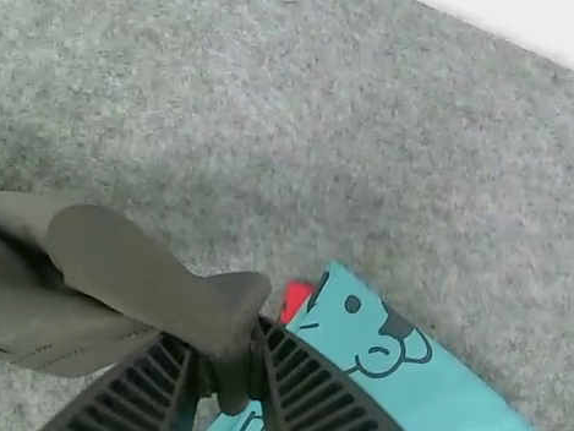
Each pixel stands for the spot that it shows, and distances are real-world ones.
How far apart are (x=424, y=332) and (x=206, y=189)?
0.153 metres

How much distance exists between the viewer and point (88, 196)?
0.933 ft

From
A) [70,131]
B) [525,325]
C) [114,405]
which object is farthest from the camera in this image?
[525,325]

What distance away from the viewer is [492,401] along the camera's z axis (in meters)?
0.301

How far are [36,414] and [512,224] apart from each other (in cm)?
30.2

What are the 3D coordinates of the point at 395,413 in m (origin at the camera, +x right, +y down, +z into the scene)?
(0.056, 0.102, 0.287)

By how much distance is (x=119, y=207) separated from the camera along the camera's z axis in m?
0.290

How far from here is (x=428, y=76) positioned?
1.206 ft

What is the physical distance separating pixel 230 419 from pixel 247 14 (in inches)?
8.93

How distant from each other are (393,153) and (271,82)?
87 millimetres

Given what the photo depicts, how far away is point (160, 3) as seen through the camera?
31.4 centimetres

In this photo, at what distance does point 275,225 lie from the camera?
0.317 m

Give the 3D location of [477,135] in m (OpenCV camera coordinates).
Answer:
(0.124, -0.052, 0.372)

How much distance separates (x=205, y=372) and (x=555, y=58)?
1.221 feet

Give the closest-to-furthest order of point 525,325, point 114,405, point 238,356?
point 114,405, point 238,356, point 525,325

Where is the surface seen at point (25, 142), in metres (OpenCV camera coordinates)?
(-0.133, -0.037, 0.277)

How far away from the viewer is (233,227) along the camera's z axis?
31.0cm

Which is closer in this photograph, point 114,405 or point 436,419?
point 114,405

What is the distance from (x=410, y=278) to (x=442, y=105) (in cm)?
11.5

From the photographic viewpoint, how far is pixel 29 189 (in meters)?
0.276

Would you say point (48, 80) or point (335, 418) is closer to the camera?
point (335, 418)

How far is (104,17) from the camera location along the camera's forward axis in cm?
30.2

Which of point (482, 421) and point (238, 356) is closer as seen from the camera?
point (238, 356)
